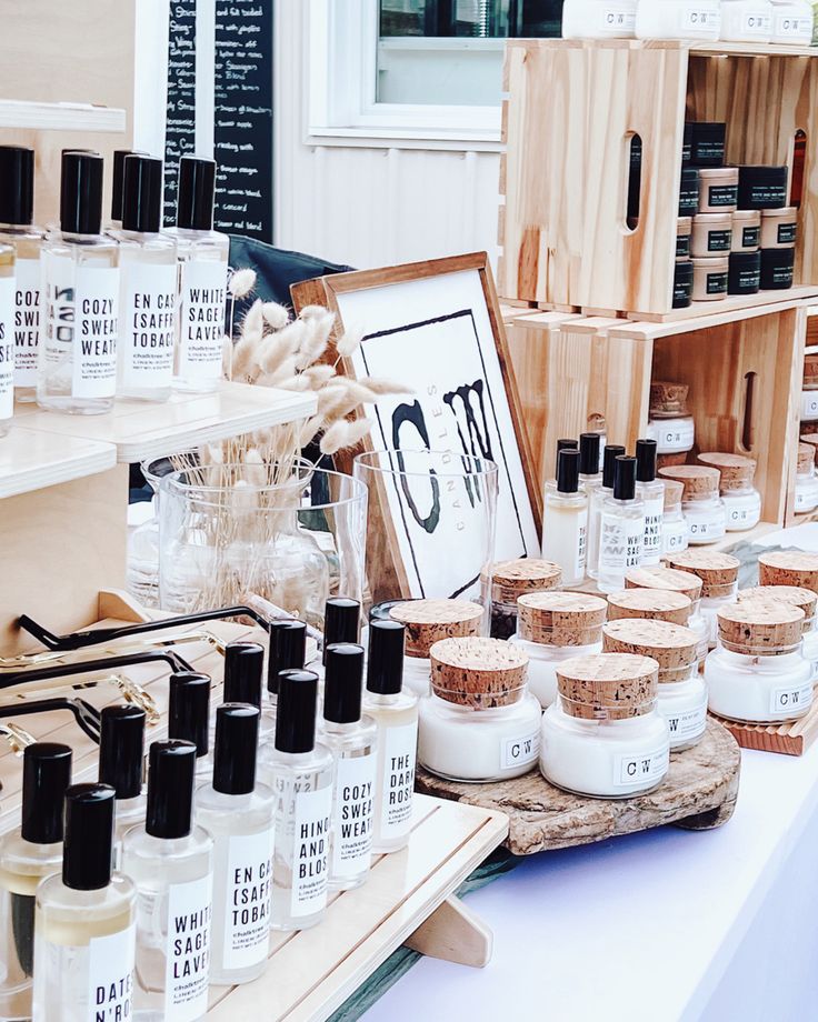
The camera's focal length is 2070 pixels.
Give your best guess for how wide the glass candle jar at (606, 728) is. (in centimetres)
approx. 9.4 centimetres

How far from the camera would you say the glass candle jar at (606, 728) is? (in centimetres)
approx. 153.3 centimetres

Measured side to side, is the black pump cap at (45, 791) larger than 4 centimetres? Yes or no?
no

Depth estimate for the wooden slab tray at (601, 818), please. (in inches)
approx. 59.2 inches

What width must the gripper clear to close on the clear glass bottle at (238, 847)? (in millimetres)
approx. 33 millimetres

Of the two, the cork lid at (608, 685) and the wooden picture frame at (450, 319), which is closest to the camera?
the cork lid

